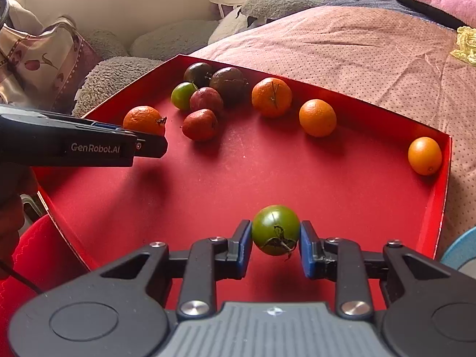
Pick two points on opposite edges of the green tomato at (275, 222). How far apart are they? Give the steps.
Real size ≈ 2.7 cm
Endpoints: (275, 205), (275, 256)
Size in pixels = 256 - 205 = 51 px
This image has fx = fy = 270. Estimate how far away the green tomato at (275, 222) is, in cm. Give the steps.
Depth = focal length × real size / size in pixels = 270 × 2.7 / 51 = 14.3 cm
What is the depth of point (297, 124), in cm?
26.4
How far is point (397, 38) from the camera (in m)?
0.40
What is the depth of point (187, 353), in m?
0.04
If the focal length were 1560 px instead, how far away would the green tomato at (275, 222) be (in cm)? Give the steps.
Depth = focal length × real size / size in pixels = 1560 × 2.7 / 51 = 82.6 cm
